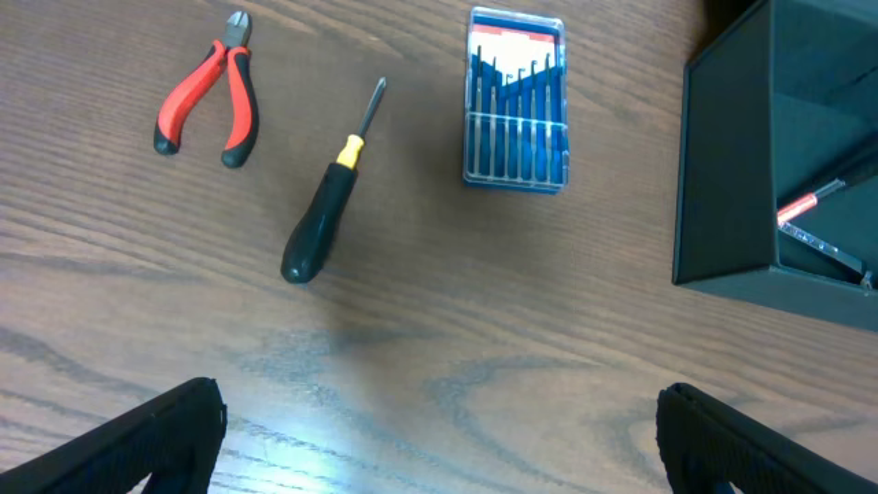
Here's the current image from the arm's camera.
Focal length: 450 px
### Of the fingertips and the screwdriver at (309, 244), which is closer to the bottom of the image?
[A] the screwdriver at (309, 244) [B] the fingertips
B

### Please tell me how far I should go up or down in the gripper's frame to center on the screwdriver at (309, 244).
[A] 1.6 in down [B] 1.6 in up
A

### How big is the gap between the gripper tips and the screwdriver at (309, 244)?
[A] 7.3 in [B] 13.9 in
A

